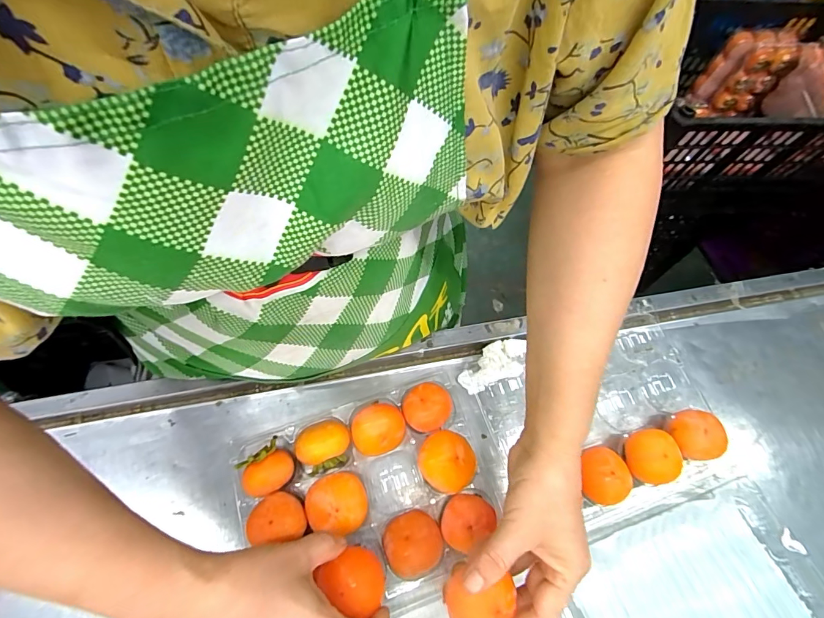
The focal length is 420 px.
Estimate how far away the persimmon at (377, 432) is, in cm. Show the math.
Edge pixels: (349, 429), (406, 429)
Actual span ≈ 5.5 cm
Span in pixels = 406 − 349 = 57 px
Distance from the camera = focal length × actual span / span in pixels = 420 × 5.5 / 57 = 40.5 cm
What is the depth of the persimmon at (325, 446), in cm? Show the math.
Edge pixels: (293, 446), (350, 446)
Actual span ≈ 5.4 cm
Span in pixels = 350 − 293 = 57 px
Distance from the camera = focal length × actual span / span in pixels = 420 × 5.4 / 57 = 39.8 cm
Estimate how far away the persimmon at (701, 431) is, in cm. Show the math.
Edge pixels: (666, 430), (725, 430)
Actual span ≈ 5.9 cm
Span in pixels = 725 − 666 = 59 px
Distance from the camera = focal length × actual span / span in pixels = 420 × 5.9 / 59 = 42.0 cm
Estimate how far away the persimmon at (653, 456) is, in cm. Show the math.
Edge pixels: (623, 456), (682, 456)
Actual span ≈ 5.7 cm
Span in pixels = 682 − 623 = 59 px
Distance from the camera = focal length × actual span / span in pixels = 420 × 5.7 / 59 = 40.6 cm
